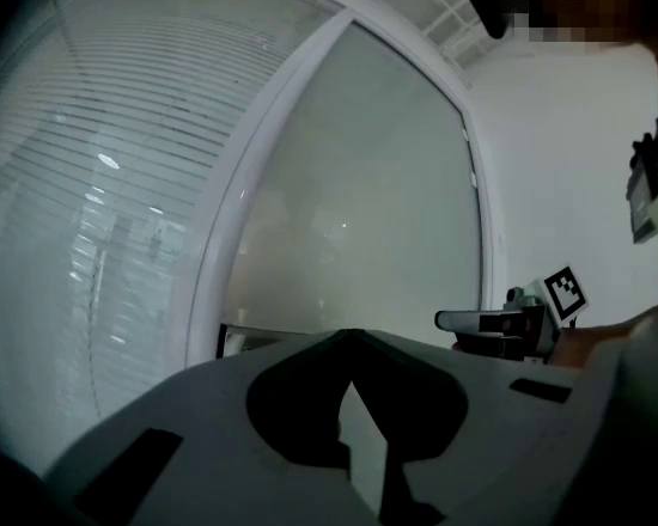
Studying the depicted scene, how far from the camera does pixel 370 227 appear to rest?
1.245 ft

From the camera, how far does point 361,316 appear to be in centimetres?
36.4

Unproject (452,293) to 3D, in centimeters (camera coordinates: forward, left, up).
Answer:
(51.0, -39.8, -10.7)

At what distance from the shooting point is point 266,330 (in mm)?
281

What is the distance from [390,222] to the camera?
406 mm

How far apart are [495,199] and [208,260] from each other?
1.177m

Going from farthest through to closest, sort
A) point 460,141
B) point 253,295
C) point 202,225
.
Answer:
point 460,141, point 253,295, point 202,225

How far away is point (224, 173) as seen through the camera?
0.218 metres

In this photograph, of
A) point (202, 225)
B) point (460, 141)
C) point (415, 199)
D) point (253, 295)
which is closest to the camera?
point (202, 225)

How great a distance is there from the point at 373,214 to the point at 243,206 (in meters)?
0.269

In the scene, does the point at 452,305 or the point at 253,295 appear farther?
the point at 452,305

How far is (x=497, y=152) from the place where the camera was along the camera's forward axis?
735 mm

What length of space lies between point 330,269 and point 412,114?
0.643 metres

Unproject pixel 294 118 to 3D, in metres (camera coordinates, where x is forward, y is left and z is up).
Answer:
(0.309, 0.078, 0.300)

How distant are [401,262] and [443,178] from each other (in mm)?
396

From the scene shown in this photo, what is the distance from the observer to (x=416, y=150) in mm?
476

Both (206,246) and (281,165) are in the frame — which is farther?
(281,165)

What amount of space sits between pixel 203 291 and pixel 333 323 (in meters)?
0.223

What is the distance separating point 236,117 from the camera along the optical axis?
0.227 metres

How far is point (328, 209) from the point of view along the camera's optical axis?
33.8 centimetres

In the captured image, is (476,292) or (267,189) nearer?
(267,189)

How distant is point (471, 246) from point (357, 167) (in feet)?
1.864

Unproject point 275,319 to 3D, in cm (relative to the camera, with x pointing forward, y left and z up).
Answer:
(29.1, 8.8, -9.4)
